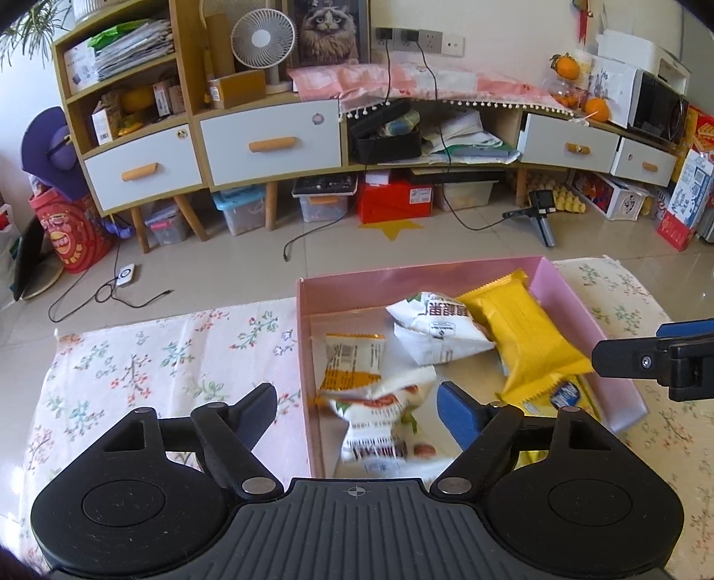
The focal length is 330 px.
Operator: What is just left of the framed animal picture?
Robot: a white fan
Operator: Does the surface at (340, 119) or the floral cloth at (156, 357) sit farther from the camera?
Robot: surface at (340, 119)
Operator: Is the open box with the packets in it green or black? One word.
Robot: Pink
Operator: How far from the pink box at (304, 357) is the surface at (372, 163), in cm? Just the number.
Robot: 76.7
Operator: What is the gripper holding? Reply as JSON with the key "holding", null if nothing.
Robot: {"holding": null}
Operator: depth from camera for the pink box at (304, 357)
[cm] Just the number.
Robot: 23.2
